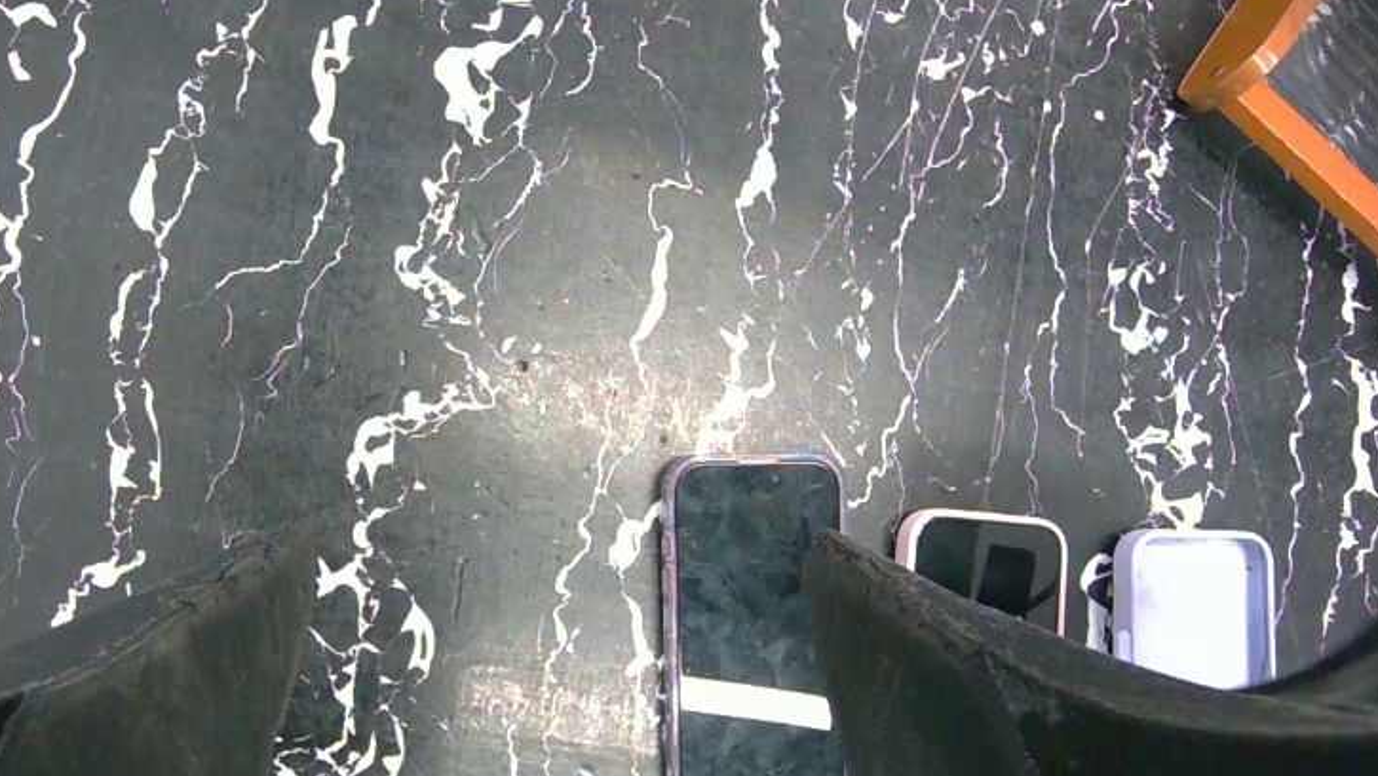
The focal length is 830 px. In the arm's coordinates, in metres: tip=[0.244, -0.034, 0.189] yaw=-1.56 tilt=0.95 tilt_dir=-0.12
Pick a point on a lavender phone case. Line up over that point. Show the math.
Lavender phone case: at (1194, 603)
Going straight down, the gripper lands at: (484, 522)
Offset right in the image ≈ 0.319 m
Offset up in the image ≈ -0.038 m
Image right, in the arm's axes = (cos(yaw), sin(yaw)) = (cos(-1.56), sin(-1.56)) = (0.011, -1.000)
Image up, in the arm's axes = (-sin(yaw), cos(yaw)) = (1.000, 0.011)
Move = offset right × image right + offset up × image up = 0.319 × (0.011, -1.000) + (-0.038) × (1.000, 0.011) = (-0.034, -0.319) m
Goal = tip + move = (0.244, -0.034) + (-0.034, -0.319) = (0.210, -0.353) m
Length of the move = √((-0.034)² + (-0.319)²) = 0.321 m
Lined up before the move (within 0.02 m)? 0.321 ≥ 0.02, so no
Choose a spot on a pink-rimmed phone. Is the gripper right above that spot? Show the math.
Pink-rimmed phone: at (983, 562)
Going straight down, the gripper lands at: (484, 522)
Offset right in the image ≈ 0.208 m
Offset up in the image ≈ -0.018 m
Image right, in the arm's axes = (cos(yaw), sin(yaw)) = (cos(-1.56), sin(-1.56)) = (0.011, -1.000)
Image up, in the arm's axes = (-sin(yaw), cos(yaw)) = (1.000, 0.011)
Move = offset right × image right + offset up × image up = 0.208 × (0.011, -1.000) + (-0.018) × (1.000, 0.011) = (-0.016, -0.208) m
Goal = tip + move = (0.244, -0.034) + (-0.016, -0.208) = (0.228, -0.242) m
Length of the move = √((-0.016)² + (-0.208)²) = 0.209 m
Lined up (within 0.02 m)? 0.209 ≥ 0.02, so no
